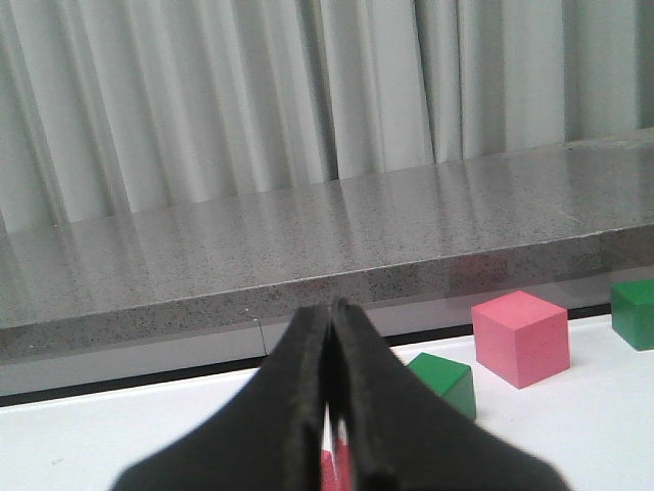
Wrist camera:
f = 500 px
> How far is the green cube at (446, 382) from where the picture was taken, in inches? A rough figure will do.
Depth: 16 inches.
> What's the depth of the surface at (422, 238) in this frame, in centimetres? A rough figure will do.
It's about 60 centimetres away.
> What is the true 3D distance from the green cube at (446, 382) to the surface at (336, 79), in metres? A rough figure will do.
Around 0.81 metres.
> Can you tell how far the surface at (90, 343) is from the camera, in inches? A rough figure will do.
About 22 inches from the camera.
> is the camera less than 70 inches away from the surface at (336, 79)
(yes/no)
yes
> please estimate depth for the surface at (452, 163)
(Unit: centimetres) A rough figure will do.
Close to 110 centimetres.
